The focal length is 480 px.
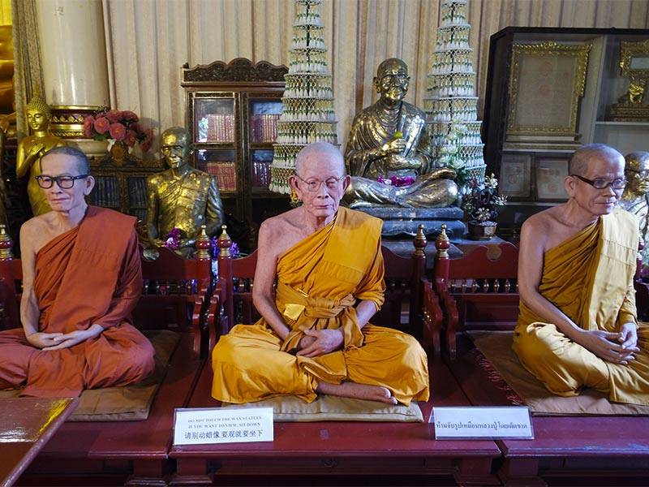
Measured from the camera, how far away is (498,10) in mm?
5821

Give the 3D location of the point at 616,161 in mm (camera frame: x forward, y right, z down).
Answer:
(2107, 1259, -355)

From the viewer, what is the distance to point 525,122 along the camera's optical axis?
5.59 m

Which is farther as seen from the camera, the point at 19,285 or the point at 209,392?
the point at 19,285

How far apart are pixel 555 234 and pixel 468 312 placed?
73 cm

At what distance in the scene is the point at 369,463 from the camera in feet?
6.27

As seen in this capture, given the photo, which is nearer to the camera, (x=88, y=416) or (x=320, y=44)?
(x=88, y=416)

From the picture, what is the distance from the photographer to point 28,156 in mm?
4351

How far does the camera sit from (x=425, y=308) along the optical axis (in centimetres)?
265

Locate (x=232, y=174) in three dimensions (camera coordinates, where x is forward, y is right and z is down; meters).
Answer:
(5.45, -1.05, -0.79)

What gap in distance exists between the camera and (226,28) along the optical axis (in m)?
5.70

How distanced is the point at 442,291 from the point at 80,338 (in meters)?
1.79

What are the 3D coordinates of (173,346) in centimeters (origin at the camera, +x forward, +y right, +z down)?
(258, -82, 55)

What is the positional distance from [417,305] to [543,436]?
3.21 feet

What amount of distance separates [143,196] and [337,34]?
2.96 meters

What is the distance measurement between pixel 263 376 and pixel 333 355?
32 centimetres

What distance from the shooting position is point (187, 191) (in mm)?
3747

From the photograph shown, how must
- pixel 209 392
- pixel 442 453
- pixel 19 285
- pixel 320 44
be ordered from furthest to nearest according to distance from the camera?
pixel 320 44, pixel 19 285, pixel 209 392, pixel 442 453

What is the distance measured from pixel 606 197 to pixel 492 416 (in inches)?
42.1

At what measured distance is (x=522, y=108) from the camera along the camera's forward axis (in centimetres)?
556

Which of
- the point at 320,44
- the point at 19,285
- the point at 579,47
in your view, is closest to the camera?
the point at 19,285

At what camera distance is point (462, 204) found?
188 inches

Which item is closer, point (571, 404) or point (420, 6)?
point (571, 404)
